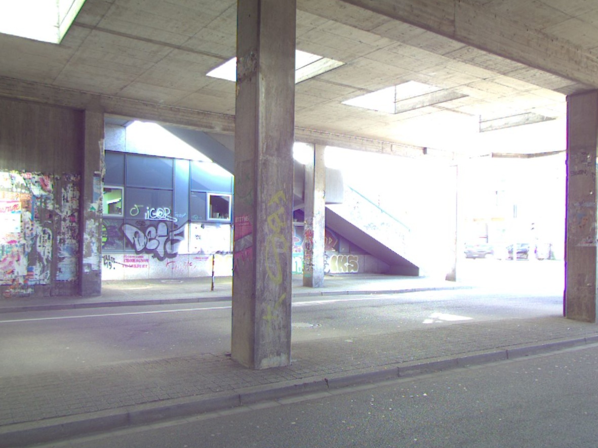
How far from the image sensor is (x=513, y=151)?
66.3ft

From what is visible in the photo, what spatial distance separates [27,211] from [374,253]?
48.7 feet

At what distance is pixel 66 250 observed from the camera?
1173 cm

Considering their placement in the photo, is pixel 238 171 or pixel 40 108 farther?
pixel 40 108

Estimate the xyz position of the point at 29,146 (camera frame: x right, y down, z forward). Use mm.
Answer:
(-6344, -1767, 11269)

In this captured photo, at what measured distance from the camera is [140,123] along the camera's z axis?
16.3 m

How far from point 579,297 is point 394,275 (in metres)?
10.0

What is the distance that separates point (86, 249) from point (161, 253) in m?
5.01

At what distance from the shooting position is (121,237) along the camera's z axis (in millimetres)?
15945

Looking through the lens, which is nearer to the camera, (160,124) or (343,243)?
(160,124)

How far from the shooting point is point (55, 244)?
1157 cm

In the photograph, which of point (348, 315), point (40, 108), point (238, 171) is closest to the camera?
point (238, 171)

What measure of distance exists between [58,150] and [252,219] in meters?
8.59

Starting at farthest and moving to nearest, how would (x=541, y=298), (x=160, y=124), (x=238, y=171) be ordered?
(x=160, y=124), (x=541, y=298), (x=238, y=171)

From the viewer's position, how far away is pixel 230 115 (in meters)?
5.44

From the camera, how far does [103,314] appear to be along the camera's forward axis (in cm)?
918

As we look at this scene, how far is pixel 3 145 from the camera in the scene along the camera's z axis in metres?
10.9

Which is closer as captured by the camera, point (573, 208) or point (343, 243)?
point (573, 208)

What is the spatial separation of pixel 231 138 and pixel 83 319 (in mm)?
5072

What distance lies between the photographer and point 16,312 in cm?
916

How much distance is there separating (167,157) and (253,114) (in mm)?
12446

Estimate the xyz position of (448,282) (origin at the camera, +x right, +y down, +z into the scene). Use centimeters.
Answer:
(532, 202, 1837)

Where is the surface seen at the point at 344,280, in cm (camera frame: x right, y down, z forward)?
(151, 188, 1725)
